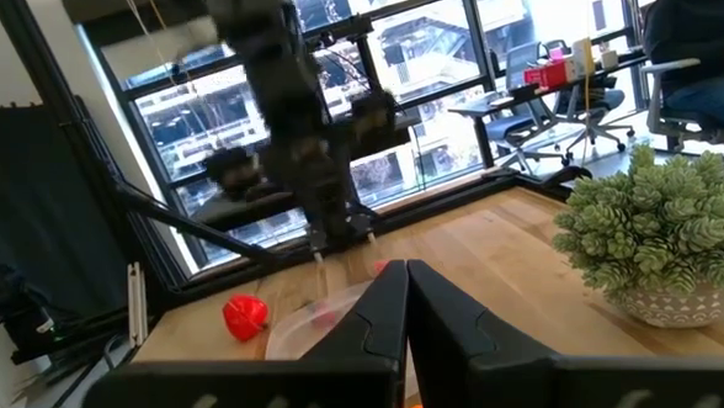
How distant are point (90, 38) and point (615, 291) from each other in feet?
12.669

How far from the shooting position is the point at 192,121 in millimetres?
3394

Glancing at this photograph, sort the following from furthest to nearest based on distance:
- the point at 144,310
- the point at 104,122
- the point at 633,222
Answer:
the point at 104,122 → the point at 144,310 → the point at 633,222

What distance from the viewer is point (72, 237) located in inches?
102.97

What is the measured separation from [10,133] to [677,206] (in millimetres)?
3245

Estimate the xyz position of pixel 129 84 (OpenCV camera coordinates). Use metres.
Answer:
(-1.865, -0.961, 3.239)

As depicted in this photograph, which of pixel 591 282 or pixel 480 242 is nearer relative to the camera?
pixel 591 282

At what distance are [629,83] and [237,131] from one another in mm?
3586

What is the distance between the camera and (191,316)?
2.314 feet

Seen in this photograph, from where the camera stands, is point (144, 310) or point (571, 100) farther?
point (571, 100)

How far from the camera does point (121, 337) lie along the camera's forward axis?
73.1 cm

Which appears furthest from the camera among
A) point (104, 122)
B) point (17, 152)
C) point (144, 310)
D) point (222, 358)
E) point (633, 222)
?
point (104, 122)

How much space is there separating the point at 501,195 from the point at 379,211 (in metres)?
0.251

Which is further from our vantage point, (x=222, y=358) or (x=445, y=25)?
(x=445, y=25)

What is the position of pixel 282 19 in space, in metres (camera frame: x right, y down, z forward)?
(-0.074, -0.172, 0.374)

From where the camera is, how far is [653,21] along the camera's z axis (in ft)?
7.283

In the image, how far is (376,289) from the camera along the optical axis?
86 millimetres

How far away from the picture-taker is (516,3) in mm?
3458

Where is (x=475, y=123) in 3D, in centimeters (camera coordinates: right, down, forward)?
(97.8, -68.6, 340.3)

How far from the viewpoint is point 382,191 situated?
3668 mm

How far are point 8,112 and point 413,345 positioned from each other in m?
3.343

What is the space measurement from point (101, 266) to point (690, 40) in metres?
3.834

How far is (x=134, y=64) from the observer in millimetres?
3207
